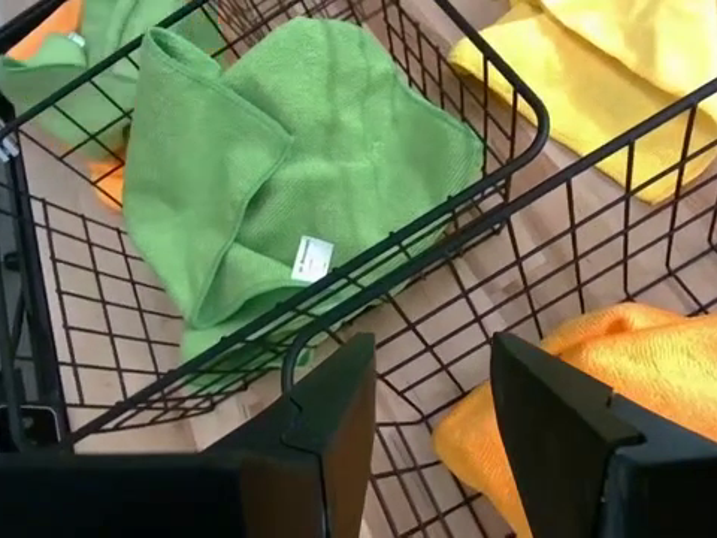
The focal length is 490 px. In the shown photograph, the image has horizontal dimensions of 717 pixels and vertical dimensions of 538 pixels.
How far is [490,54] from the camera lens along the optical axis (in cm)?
22.1

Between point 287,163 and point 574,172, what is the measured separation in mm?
173

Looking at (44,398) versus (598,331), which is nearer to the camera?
(598,331)

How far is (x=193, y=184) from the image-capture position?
313 millimetres

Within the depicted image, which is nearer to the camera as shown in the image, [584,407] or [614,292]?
[584,407]

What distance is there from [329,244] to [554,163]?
0.553ft

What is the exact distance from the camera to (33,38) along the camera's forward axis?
21.55 inches

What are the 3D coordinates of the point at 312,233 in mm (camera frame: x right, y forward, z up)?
(-27, 298, 21)

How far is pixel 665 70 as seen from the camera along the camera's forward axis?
0.946 feet

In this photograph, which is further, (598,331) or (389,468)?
(389,468)

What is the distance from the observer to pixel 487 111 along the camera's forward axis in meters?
0.348

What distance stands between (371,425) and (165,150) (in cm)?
26.6

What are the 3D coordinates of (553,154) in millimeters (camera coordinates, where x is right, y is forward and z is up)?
(137, 331, 80)

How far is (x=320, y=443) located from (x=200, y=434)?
0.322 meters

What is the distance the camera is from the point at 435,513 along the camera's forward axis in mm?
274

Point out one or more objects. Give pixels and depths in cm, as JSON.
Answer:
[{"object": "green towel", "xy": [283, 165], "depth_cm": 30.0}, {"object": "orange towel", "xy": [684, 375], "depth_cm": 20.6}]

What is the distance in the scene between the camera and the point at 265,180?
298mm

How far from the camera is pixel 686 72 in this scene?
0.930ft
